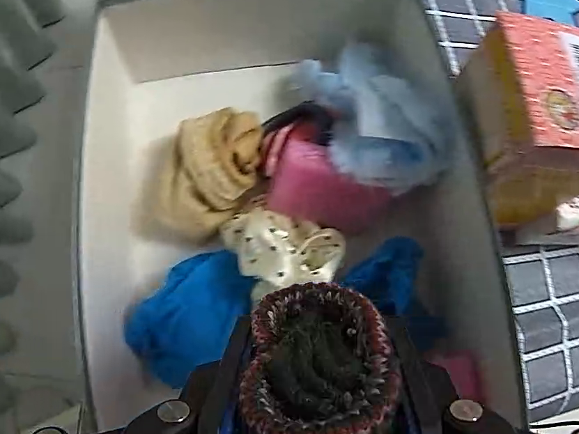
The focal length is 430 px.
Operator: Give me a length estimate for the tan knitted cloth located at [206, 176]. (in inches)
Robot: 3.4 inches.
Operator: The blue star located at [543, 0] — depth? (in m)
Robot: 0.388 metres.
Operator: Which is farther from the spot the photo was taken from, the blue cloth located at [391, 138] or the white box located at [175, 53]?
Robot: The white box.
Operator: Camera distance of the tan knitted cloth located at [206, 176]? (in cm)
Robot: 24.5 centimetres.
